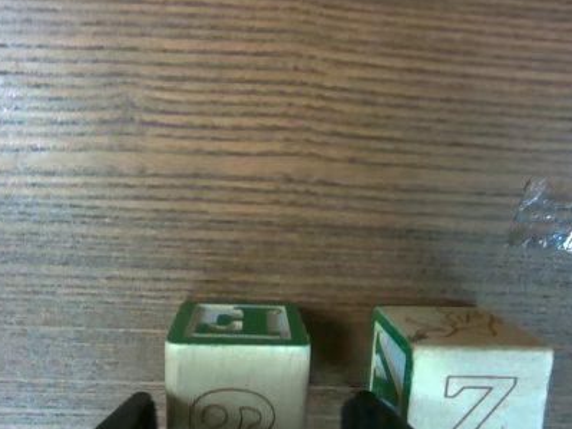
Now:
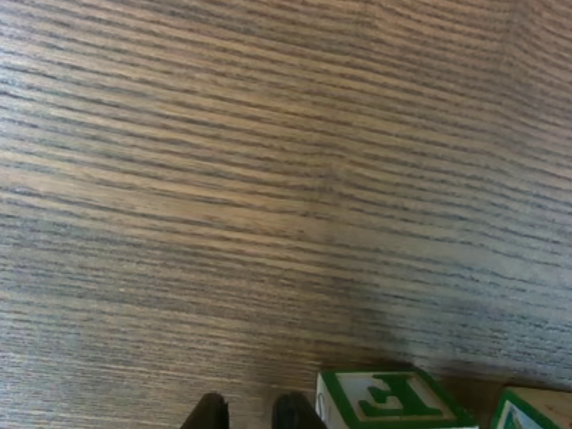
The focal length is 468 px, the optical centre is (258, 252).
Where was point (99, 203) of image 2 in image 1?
out of view
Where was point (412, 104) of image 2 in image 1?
[198, 15]
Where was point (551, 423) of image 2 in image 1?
[396, 332]
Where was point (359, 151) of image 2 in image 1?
[153, 74]
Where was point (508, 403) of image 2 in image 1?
[376, 323]
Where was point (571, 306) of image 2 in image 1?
[433, 209]
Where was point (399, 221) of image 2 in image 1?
[212, 141]
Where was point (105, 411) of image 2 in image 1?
out of view
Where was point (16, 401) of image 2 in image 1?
out of view
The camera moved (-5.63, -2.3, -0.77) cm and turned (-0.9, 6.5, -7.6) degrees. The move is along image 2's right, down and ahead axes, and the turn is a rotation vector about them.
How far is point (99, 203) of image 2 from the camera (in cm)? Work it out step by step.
In image 1: out of view, so can't triangulate
Estimated depth: about 11.0 cm
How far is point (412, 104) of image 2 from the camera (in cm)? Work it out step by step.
In image 1: (198, 15)
Lens distortion: small
Corrected for the turn = (198, 15) rotated by (0.9, -6.5, 7.6) degrees = (176, -8)
Parallax in x = 176 - 412 = -236 px
Pixels from centre = 176 - 258 = -82 px
Depth = (focal length * move right - pixels from centre * move ahead) / parallax = (468 * (-5.63) - (-82) * (-0.77)) / (-236) = (-2634.84 - 63.14) / (-236) = -2697.98 / (-236) = 11.4 cm
